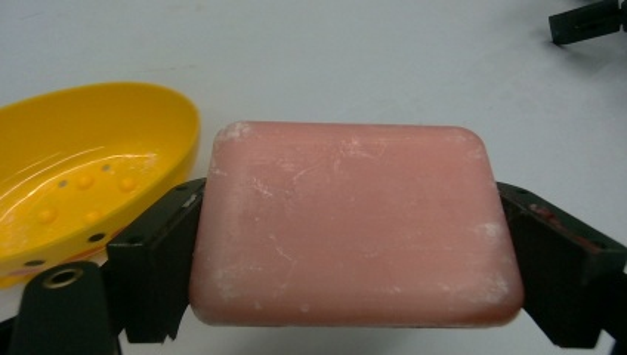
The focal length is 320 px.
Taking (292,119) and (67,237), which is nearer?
(67,237)

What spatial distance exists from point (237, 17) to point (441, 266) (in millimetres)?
261

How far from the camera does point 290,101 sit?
0.220 meters

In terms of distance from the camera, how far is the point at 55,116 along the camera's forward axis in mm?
148

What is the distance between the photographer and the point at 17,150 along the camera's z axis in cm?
14.7

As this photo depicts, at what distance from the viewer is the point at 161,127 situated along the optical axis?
0.158 meters

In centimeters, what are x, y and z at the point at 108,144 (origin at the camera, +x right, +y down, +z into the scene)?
(-10.5, -1.7, 16.3)

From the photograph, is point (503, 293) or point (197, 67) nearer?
point (503, 293)

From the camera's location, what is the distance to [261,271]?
0.224 feet

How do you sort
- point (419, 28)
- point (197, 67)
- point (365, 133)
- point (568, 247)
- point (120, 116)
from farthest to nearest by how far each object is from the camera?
1. point (419, 28)
2. point (197, 67)
3. point (120, 116)
4. point (365, 133)
5. point (568, 247)

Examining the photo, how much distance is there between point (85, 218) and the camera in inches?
5.88

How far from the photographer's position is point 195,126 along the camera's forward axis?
13.9 cm

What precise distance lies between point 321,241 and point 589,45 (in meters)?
0.318

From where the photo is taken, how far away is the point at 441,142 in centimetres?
8.3

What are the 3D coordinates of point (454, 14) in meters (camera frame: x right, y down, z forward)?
(0.121, -0.141, 0.274)

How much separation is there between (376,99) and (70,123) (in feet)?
0.581

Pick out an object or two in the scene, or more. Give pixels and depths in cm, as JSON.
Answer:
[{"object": "dish", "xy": [82, 170], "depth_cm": 16.0}]

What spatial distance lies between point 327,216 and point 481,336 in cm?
12.7
